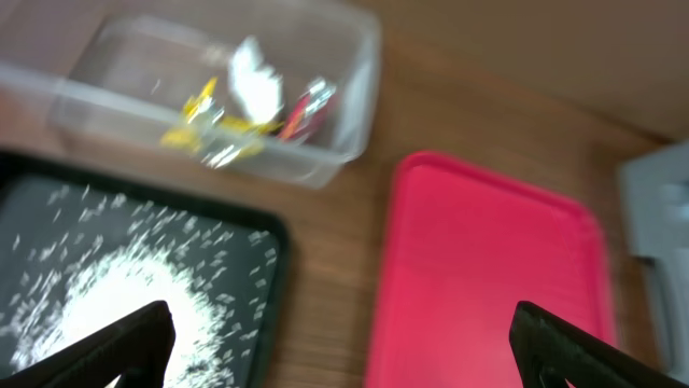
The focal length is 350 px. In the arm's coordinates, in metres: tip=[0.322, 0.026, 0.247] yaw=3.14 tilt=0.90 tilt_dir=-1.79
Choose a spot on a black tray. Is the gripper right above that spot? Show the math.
Black tray: at (29, 176)
Going straight down, the gripper lands at: (269, 338)
Error right in the picture ≈ -0.226 m
Error up in the picture ≈ 0.131 m
Picture right, in the arm's axes = (cos(yaw), sin(yaw)) = (cos(3.14), sin(3.14)) = (-1.000, 0.002)
Picture up, in the arm's axes = (-sin(yaw), cos(yaw)) = (-0.002, -1.000)
Move = error right × picture right + error up × picture up = -0.226 × (-1.000, 0.002) + 0.131 × (-0.002, -1.000) = (0.226, -0.131) m
Target = tip + move = (0.322, 0.026) + (0.226, -0.131) = (0.548, -0.105) m
Length of the move = √(0.226² + (-0.131)²) = 0.261 m
Lined up (within 0.02 m)? 0.261 ≥ 0.02, so no
